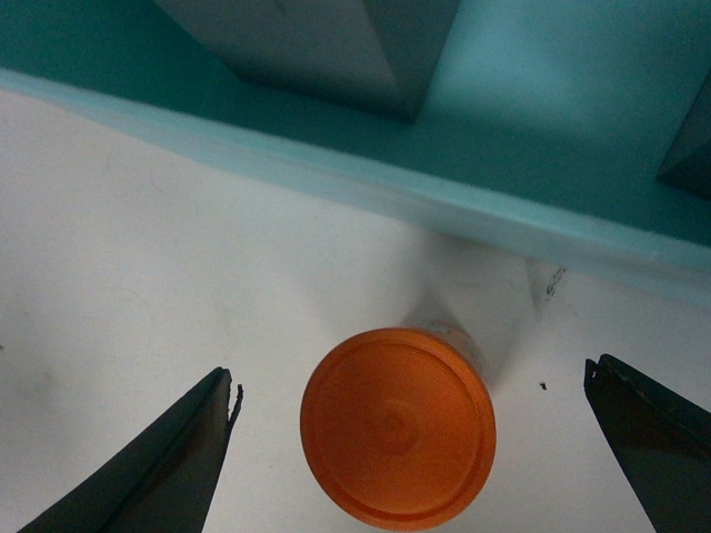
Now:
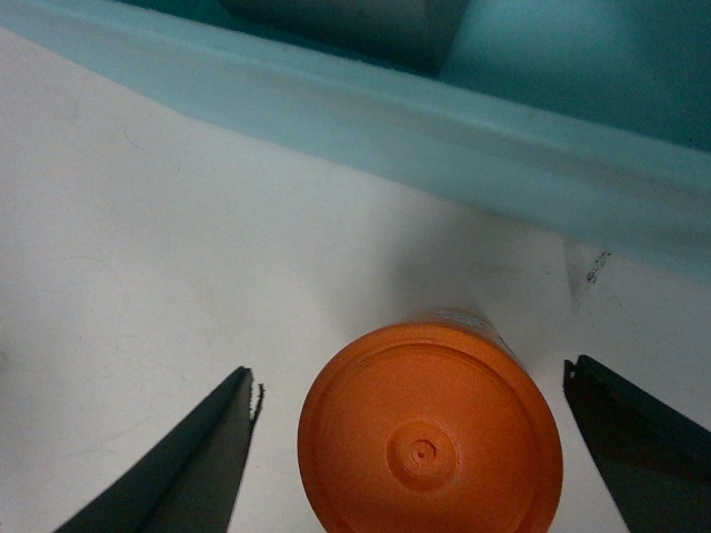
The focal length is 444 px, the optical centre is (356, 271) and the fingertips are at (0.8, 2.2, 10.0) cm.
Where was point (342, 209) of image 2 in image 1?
[337, 239]
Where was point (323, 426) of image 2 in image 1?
[319, 406]
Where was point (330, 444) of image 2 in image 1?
[323, 420]
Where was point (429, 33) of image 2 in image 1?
[401, 96]
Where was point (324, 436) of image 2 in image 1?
[320, 414]
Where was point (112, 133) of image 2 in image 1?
[141, 181]
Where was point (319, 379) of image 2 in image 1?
[314, 371]
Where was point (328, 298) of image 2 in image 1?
[325, 312]
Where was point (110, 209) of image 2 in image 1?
[140, 246]
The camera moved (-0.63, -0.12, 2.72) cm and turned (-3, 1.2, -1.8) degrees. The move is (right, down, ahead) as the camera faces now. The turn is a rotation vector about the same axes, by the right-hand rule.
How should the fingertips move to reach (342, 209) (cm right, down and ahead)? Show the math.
In image 1: (337, 239)
Lens distortion: small
Corrected for the turn = (337, 239) rotated by (3, -1.2, 1.8) degrees = (329, 215)
Shift in x = 329 - 342 = -13 px
Pixels from centre = 329 - 356 = -27 px
Depth = (focal length * move right - pixels from centre * move ahead) / shift = (444 * (-0.63) - (-27) * 2.72) / (-13) = (-279.72 - (-73.44)) / (-13) = -206.28 / (-13) = 15.9 cm
Right of the camera = (x - centre x) * depth / focal length = (342 - 356) * 15.9 / 444 = -0.5 cm
Down from the camera = (y - centre y) * depth / focal length = (209 - 271) * 15.9 / 444 = -2.2 cm
Offset = (right, down, depth) - fingertips = (-0.5, -2.2, 15.9) - (0.8, 2.2, 10.0) = (-1.3, -4.4, 5.9) cm
Between the fingers? no
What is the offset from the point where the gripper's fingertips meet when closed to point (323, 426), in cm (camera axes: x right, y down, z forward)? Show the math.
In image 1: (319, 406)
Lens distortion: small
Corrected for the turn = (319, 406) rotated by (3, -1.2, 1.8) degrees = (306, 380)
Shift in y = 380 - 426 = -46 px
Pixels from centre = 380 - 271 = 109 px
Depth = (focal length * move down - pixels from centre * move ahead) / shift = (444 * (-0.12) - 109 * 2.72) / (-46) = (-53.28 - 296.48) / (-46) = -349.76 / (-46) = 7.6 cm
Right of the camera = (x - centre x) * depth / focal length = (323 - 356) * 7.6 / 444 = -0.6 cm
Down from the camera = (y - centre y) * depth / focal length = (426 - 271) * 7.6 / 444 = 2.7 cm
Offset = (right, down, depth) - fingertips = (-0.6, 2.7, 7.6) - (0.8, 2.2, 10.0) = (-1.4, 0.5, -2.4) cm
Between the fingers? yes
